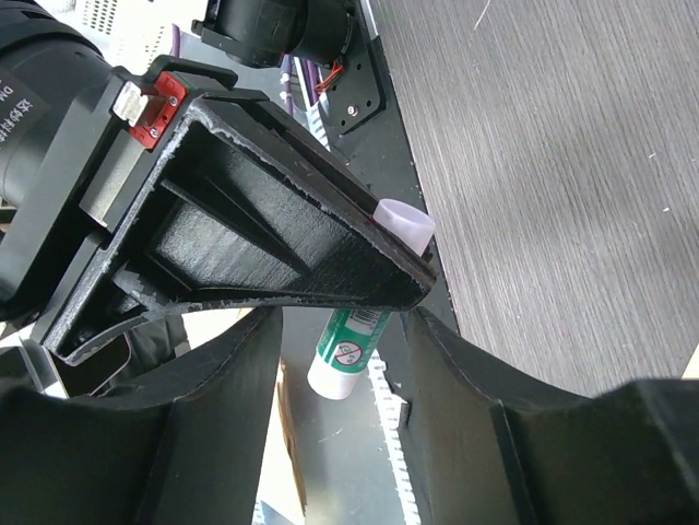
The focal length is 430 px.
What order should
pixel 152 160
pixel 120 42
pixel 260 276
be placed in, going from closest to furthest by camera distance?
pixel 152 160
pixel 260 276
pixel 120 42

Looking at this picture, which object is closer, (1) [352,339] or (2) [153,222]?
(2) [153,222]

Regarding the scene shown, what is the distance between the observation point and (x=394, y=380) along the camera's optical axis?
0.440 meters

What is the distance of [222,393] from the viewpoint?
0.267ft

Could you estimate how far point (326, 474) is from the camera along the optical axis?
0.548 metres

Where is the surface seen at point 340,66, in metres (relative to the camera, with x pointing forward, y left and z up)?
(0.438, 0.011, 0.201)

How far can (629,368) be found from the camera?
0.284m

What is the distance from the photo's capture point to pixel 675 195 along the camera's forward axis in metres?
0.256

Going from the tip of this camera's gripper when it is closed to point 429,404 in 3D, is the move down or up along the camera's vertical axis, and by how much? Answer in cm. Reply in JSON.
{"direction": "down", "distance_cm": 1.7}

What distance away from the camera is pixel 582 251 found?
0.298m

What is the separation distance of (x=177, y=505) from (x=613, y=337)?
0.995 ft

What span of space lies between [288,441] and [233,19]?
48.0cm

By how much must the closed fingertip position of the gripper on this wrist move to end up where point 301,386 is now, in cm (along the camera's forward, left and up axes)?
(41.6, 6.2, -14.6)

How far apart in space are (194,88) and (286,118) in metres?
0.042

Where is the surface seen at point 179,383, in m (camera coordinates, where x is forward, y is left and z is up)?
(0.078, 0.031, -0.022)

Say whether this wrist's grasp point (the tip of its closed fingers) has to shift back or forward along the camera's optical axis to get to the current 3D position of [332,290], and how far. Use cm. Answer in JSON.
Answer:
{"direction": "back", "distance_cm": 2.1}

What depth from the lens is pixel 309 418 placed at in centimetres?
56.0

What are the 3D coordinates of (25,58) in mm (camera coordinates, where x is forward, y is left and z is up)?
(120, 92, 57)

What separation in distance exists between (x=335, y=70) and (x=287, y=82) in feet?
0.321

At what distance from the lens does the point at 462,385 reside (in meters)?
0.078

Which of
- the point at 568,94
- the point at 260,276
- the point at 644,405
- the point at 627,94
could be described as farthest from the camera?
the point at 568,94

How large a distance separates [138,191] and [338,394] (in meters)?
0.093

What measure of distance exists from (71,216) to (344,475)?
0.493 meters

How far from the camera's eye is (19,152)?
11.8 cm

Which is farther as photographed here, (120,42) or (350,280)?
(120,42)

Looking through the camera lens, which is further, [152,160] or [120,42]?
[120,42]

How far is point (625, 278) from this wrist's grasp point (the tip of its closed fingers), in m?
0.226
